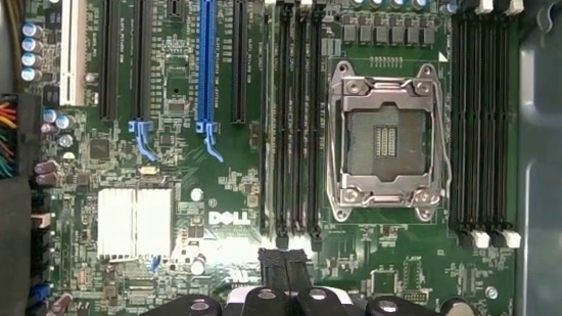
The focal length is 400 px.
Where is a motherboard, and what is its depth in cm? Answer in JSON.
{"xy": [281, 81], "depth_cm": 26.1}
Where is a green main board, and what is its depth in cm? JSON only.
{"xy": [379, 253], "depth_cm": 26.4}
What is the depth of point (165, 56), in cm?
25.9
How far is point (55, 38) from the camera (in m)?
0.255
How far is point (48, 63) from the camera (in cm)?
25.4
